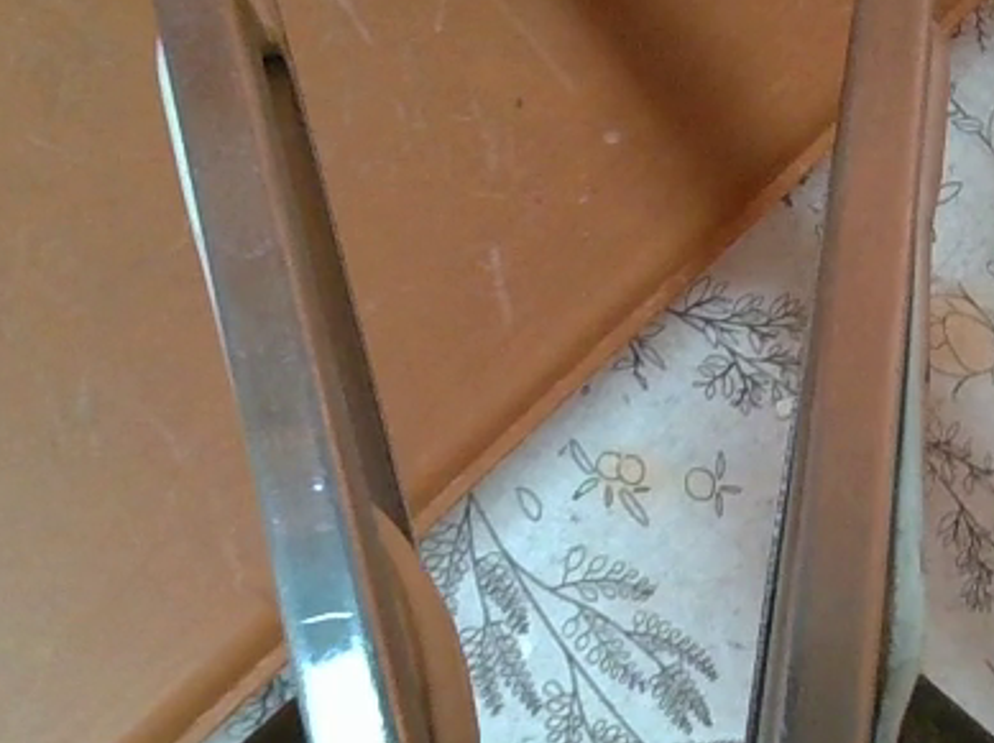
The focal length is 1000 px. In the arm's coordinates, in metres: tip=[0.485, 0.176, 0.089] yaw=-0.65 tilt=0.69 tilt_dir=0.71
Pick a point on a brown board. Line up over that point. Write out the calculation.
Brown board: pixel (568, 67)
Where the gripper would land: (526, 634)
Error right in the image ~ 0.007 m
Error up in the image ~ 0.100 m
Image right, in the arm's axes = (cos(yaw), sin(yaw)) = (cos(-0.65), sin(-0.65)) = (0.796, -0.605)
Image up, in the arm's axes = (-sin(yaw), cos(yaw)) = (0.605, 0.796)
Move = error right * image right + error up * image up = 0.007 * (0.796, -0.605) + 0.100 * (0.605, 0.796) = (0.066, 0.075) m
New position = tip + move = (0.485, 0.176) + (0.066, 0.075) = (0.551, 0.251) m
Distance to move = sqrt(0.066**2 + 0.075**2) = 0.100 m
Lined up already (within 0.02 m)? 0.100 >= 0.02, so no
